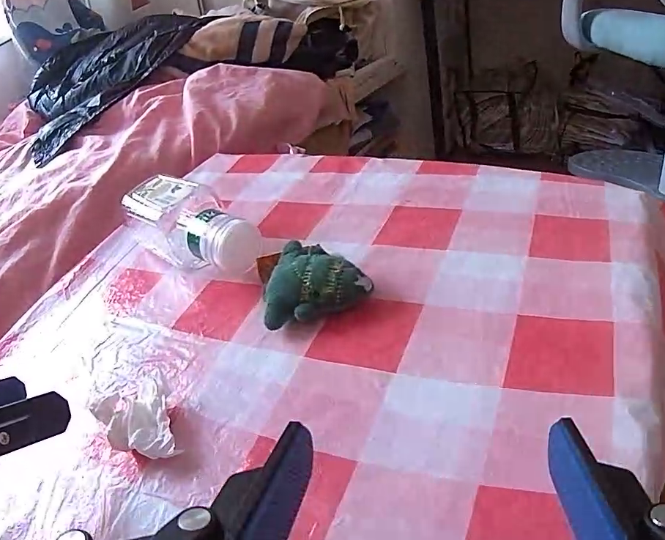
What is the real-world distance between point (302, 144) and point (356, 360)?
53.1 centimetres

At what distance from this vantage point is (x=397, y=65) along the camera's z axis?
1047 millimetres

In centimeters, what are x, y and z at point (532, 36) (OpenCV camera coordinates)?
(64.1, -83.7, 130.6)

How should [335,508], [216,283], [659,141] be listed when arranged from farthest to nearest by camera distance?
[659,141], [216,283], [335,508]

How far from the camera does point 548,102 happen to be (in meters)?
1.198

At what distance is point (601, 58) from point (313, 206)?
128.8 cm

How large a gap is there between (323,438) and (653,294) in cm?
21.0

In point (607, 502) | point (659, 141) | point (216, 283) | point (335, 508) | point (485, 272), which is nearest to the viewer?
point (607, 502)

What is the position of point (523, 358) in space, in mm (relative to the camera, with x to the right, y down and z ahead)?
(97, 45, 214)

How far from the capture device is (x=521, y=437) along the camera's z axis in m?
0.177

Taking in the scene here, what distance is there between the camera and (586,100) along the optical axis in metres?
1.137

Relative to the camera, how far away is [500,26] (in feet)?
4.446

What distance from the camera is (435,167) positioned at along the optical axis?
1.327 ft

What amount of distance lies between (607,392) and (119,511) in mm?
258

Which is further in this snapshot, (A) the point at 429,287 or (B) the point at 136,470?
(A) the point at 429,287

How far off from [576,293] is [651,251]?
7.8cm

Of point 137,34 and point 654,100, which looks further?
point 654,100

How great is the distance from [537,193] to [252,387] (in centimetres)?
26.0

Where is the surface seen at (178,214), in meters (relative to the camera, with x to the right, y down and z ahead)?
(-0.121, -0.044, 0.337)

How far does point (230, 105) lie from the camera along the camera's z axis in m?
0.630

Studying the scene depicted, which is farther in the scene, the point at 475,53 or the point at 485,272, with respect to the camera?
the point at 475,53

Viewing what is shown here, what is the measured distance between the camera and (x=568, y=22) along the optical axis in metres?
0.577

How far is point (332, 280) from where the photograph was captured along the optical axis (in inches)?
10.61
